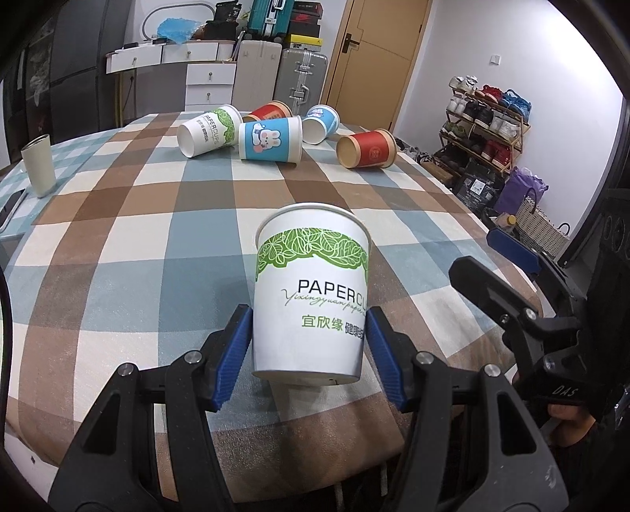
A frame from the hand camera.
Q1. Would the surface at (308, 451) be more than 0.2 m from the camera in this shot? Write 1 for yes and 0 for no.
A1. 0

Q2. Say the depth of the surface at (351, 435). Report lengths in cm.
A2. 10.5 cm.

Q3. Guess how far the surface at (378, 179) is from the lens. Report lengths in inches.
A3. 14.8 in.

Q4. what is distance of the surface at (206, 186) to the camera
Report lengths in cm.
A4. 25.6 cm.

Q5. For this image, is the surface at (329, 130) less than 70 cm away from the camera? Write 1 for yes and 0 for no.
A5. 1

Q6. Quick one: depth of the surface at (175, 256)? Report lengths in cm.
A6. 17.2 cm.

